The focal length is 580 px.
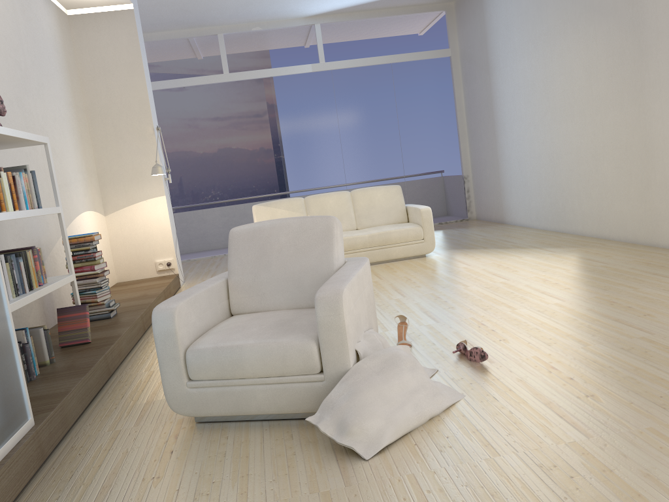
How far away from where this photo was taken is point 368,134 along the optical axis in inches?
376

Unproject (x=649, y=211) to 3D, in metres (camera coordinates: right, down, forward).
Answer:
(2.96, -0.37, 5.44)

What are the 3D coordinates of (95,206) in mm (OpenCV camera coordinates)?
(-2616, -483, 6348)

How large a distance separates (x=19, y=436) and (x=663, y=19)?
551cm

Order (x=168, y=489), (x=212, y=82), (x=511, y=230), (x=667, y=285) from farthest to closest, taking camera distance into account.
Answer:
1. (x=212, y=82)
2. (x=511, y=230)
3. (x=667, y=285)
4. (x=168, y=489)

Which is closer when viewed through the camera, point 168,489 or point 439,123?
point 168,489

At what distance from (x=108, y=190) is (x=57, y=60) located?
149 centimetres

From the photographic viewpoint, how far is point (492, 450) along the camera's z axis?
210cm

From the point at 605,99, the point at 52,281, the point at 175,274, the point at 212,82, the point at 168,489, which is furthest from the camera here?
the point at 212,82

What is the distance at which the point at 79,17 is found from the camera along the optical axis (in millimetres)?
6398

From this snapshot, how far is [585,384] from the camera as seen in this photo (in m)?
2.56

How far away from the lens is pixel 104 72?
21.3 ft

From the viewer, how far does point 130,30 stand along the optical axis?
6480 millimetres

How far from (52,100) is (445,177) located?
6.28 m

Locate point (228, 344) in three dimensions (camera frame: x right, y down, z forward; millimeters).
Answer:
(-473, 421, 2600)

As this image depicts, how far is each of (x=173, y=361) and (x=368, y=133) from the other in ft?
24.4

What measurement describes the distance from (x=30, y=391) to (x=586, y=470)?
8.69 feet

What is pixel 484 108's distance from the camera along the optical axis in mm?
8865

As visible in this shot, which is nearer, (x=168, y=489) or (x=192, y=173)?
(x=168, y=489)

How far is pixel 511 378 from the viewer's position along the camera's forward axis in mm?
2744

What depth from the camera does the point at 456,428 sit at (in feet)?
7.57

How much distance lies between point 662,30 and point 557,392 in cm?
392

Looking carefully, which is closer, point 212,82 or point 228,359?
point 228,359
